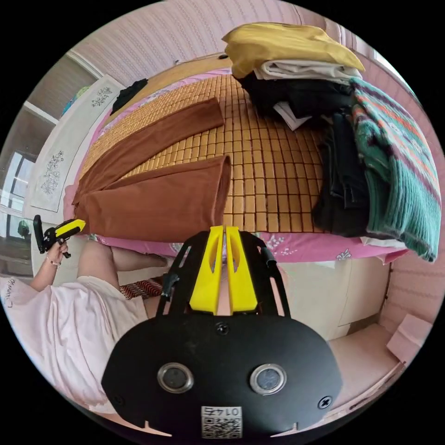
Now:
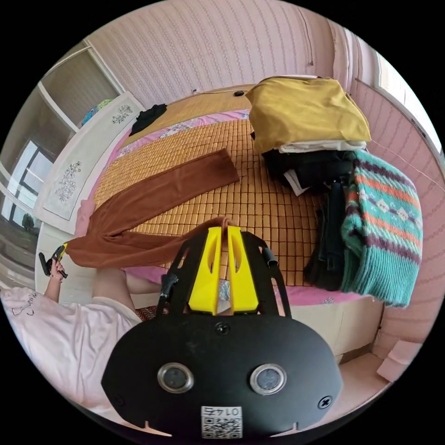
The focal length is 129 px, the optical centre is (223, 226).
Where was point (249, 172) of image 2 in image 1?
[234, 114]
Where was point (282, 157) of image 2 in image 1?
[268, 84]
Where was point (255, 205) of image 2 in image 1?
[242, 142]
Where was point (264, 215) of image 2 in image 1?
[255, 150]
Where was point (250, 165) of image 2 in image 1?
[235, 107]
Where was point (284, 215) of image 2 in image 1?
[280, 149]
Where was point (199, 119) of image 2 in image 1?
[180, 82]
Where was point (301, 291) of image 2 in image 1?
[311, 240]
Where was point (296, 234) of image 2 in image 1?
[297, 169]
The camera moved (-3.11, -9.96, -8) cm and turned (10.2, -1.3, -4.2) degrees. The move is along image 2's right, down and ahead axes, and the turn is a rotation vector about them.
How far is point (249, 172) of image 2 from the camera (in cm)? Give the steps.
Match in image 1: (234, 114)
Lens distortion: too large to triangulate
Depth ~ 48.8 cm
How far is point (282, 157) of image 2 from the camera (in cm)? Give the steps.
Match in image 1: (268, 84)
Lens distortion: too large to triangulate
Depth ~ 33.1 cm
